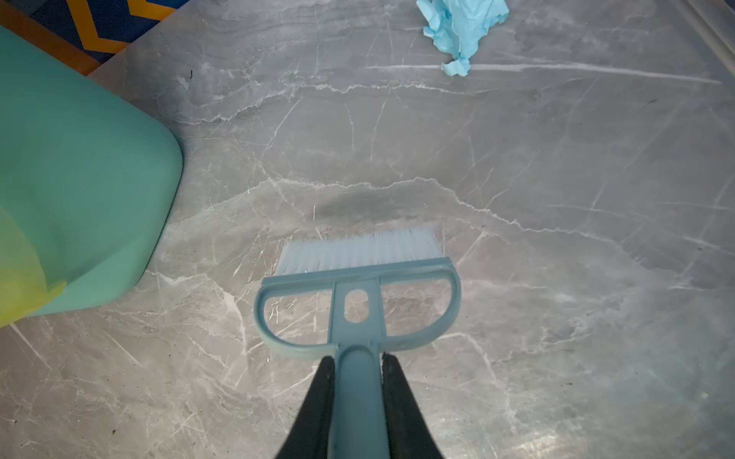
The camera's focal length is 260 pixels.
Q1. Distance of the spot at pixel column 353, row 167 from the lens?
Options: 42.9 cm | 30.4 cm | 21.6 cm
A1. 21.6 cm

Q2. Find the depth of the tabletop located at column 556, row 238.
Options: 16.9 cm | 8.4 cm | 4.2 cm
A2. 16.9 cm

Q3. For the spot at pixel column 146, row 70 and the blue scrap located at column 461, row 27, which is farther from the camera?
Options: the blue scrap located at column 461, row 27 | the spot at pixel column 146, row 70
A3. the spot at pixel column 146, row 70

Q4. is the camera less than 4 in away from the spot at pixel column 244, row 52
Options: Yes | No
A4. No

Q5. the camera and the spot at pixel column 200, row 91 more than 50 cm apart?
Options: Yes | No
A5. No

